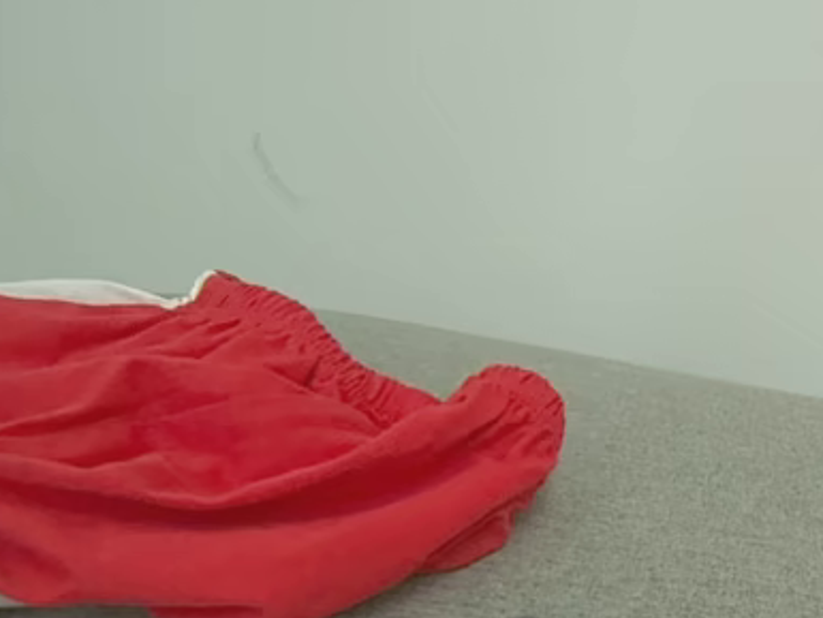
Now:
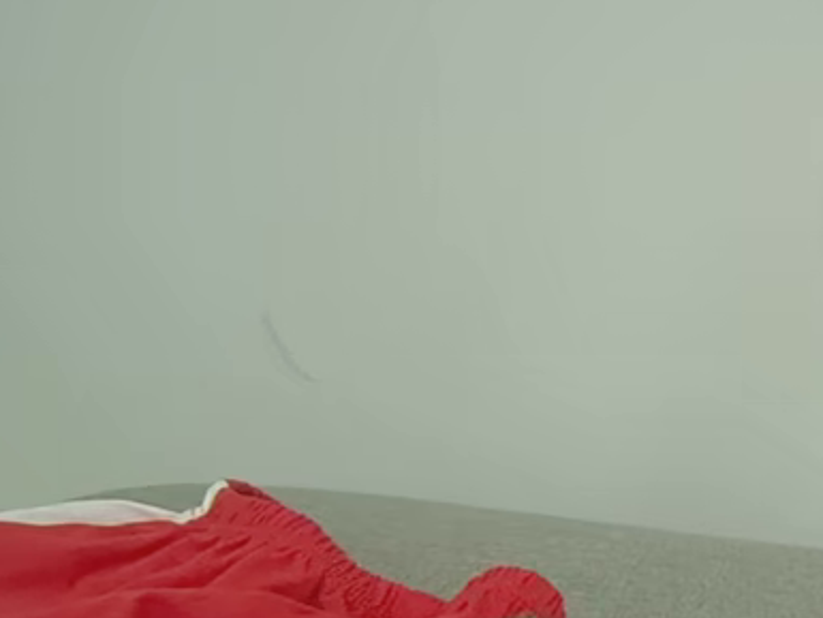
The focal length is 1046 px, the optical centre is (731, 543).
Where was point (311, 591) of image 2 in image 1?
[304, 374]
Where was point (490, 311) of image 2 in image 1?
[491, 135]
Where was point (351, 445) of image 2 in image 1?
[342, 272]
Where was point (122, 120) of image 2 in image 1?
out of view
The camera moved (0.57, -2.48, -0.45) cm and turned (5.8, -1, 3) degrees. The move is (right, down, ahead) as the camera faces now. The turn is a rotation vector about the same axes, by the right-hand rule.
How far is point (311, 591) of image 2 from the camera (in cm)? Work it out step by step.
Match in image 1: (304, 374)
Lens distortion: small
Without the rotation = (304, 374) rotated by (-5.8, 1, -3) degrees = (324, 504)
Disparity in y = 504 − 591 = -87 px
Pixels from centre = 504 − 543 = -39 px
Depth = (focal length × move down − pixels from centre × move ahead) ÷ disparity = (1046 × (-2.48) − (-39) × (-0.45)) ÷ (-87) = (-2594.08 − 17.55) ÷ (-87) = -2611.63 ÷ (-87) = 30.0 cm
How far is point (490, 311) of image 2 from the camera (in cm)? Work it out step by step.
Match in image 1: (491, 135)
Lens distortion: small
Without the rotation = (491, 135) rotated by (-5.8, 1, -3) degrees = (500, 266)
Disparity in y = 266 − 311 = -45 px
Pixels from centre = 266 − 543 = -277 px
Depth = (focal length × move down − pixels from centre × move ahead) ÷ disparity = (1046 × (-2.48) − (-277) × (-0.45)) ÷ (-45) = (-2594.08 − 124.65) ÷ (-45) = -2718.73 ÷ (-45) = 60.4 cm
